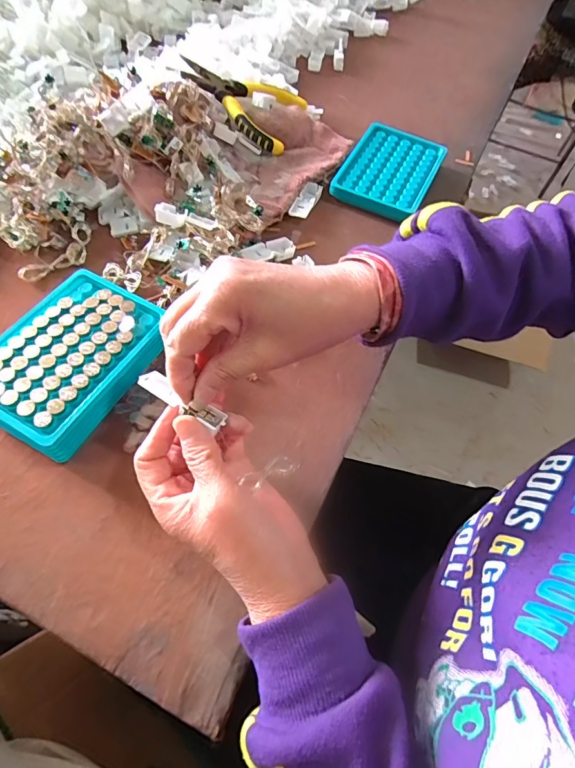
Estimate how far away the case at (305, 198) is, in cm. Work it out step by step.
Opposite edges: (318, 183), (294, 218)
True span across the view ~ 4.5 cm
Apparent span = sqrt((318 - 294)**2 + (218 - 183)**2) = 42 px
Focal length ~ 420 px
Depth = focal length * true span / apparent span = 420 * 4.5 / 42 = 45.0 cm
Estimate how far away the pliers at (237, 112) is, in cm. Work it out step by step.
Opposite edges: (182, 55), (289, 105)
True span across the view ~ 13.7 cm
Apparent span = sqrt((289 - 182)**2 + (105 - 55)**2) = 118 px
Depth = focal length * true span / apparent span = 420 * 13.7 / 118 = 48.8 cm
